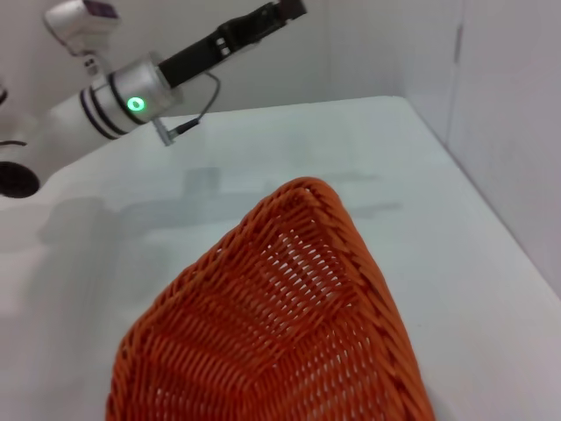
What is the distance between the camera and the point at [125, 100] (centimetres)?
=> 54
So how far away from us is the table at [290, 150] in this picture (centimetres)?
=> 77
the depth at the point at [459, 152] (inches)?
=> 27
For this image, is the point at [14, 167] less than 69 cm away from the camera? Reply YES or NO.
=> YES
